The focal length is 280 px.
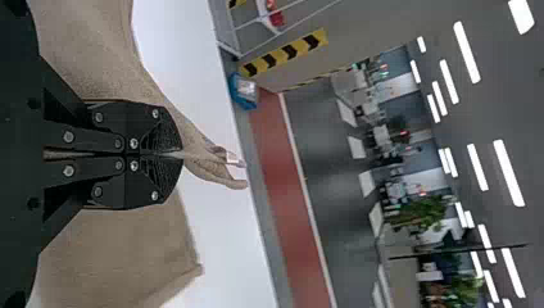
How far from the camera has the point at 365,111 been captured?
9.157m

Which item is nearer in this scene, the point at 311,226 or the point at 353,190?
the point at 311,226

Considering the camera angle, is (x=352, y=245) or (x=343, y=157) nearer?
(x=352, y=245)

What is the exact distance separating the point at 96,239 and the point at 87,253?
15 millimetres

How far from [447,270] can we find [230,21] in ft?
44.806

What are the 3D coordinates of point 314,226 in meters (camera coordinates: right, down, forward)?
(0.457, 0.868, 3.283)

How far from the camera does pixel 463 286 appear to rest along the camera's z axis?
11.212 meters

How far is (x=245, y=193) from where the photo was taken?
0.551 meters

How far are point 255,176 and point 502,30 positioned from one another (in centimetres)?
408.6

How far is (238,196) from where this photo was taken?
0.525m

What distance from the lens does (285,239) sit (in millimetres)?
2576

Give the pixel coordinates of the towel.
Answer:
(116,64)

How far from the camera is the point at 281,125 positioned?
125.83 inches

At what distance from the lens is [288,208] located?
9.087 ft

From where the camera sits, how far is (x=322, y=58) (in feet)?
8.164

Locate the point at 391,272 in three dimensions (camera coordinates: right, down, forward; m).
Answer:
(2.809, 2.910, 6.717)

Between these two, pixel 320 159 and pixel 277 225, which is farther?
pixel 320 159

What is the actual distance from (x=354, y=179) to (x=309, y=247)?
342.7 centimetres
